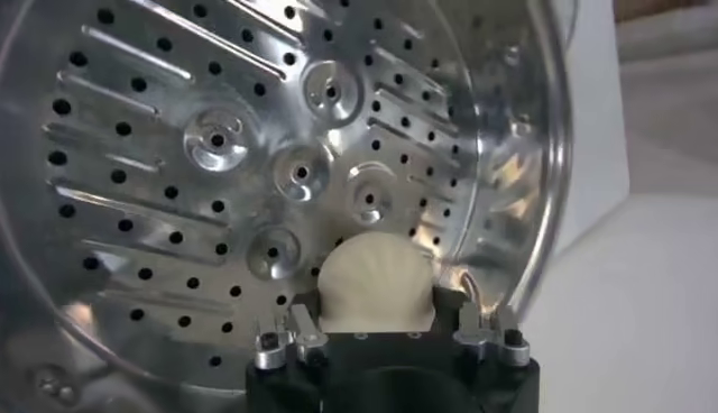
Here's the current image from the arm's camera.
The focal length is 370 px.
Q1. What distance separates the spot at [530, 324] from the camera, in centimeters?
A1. Depth: 50.4 cm.

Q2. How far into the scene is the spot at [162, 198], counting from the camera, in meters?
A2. Its depth is about 0.193 m.

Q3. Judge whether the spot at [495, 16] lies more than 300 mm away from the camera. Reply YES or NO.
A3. NO

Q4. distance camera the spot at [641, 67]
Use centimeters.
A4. 112.0 cm from the camera.

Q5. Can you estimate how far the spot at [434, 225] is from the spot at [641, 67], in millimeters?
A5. Roughly 1248 mm in a straight line.

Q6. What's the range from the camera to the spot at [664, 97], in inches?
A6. Depth: 38.9 in.

